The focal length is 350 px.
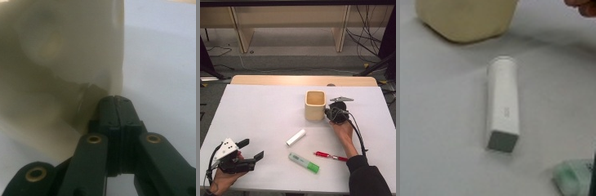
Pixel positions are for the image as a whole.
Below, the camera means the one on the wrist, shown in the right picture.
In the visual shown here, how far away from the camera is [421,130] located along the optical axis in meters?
0.235

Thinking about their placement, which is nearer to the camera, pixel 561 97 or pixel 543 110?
pixel 543 110

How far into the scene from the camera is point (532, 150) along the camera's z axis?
0.249m

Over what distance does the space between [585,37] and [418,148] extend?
28.4cm

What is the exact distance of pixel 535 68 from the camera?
1.148ft

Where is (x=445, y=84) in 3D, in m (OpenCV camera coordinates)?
(-0.044, -0.011, 0.289)

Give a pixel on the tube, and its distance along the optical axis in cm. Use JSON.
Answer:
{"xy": [505, 101], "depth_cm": 25.2}

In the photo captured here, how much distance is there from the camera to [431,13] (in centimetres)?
34.2

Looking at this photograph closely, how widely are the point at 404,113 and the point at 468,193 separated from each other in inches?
3.17

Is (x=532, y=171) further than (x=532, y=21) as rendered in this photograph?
No

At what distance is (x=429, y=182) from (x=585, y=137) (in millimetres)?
131

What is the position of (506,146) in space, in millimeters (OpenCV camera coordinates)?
(5, 33, 234)

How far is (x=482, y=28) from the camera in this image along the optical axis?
355 millimetres

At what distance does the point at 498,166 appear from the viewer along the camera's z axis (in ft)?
0.744

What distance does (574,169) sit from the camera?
0.221 meters

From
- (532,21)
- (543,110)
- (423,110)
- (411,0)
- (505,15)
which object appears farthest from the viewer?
(532,21)

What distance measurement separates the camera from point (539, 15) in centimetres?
47.0

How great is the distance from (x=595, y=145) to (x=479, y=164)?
0.096m
